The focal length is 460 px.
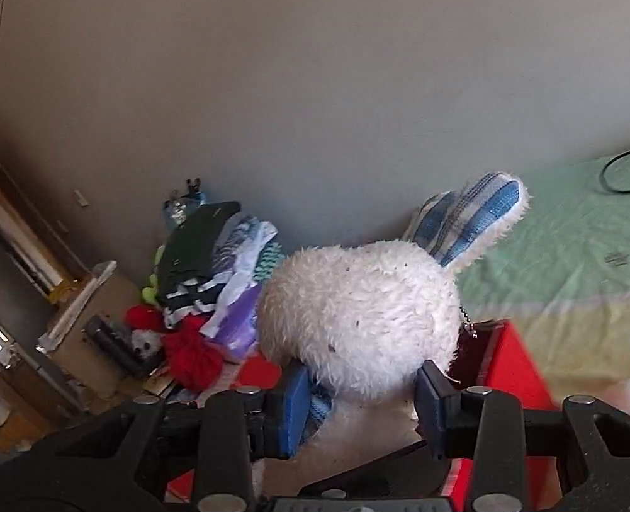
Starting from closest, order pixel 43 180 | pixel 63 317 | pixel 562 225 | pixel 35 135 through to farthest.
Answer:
pixel 562 225 → pixel 63 317 → pixel 35 135 → pixel 43 180

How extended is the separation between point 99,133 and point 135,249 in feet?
2.003

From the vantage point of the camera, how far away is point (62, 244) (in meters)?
2.536

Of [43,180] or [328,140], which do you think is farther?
[43,180]

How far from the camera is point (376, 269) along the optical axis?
142 millimetres

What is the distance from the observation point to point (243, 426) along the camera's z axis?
0.082 meters

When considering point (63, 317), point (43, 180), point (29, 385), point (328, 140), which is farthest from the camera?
point (29, 385)

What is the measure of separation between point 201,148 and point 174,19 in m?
0.335

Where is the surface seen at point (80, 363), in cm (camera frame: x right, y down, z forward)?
(-72.9, 32.5, 129.2)

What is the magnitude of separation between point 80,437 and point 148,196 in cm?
143.6

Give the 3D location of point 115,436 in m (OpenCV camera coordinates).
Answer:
(-0.039, 0.034, 0.080)

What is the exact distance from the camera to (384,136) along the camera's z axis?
2.517 ft

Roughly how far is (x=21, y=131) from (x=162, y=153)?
1.071 metres

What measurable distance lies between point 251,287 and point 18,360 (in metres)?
4.006

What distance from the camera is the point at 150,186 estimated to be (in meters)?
1.358

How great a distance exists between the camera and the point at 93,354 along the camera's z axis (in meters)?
1.310

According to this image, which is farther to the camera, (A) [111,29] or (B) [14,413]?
(B) [14,413]

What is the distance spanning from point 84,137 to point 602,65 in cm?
146.4

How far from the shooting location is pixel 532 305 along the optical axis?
0.456 m

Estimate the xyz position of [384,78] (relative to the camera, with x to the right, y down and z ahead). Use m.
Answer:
(0.103, -0.273, 0.682)

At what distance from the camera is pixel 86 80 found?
3.764 ft

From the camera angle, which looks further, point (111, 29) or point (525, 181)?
point (111, 29)

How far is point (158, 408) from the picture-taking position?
0.291 feet
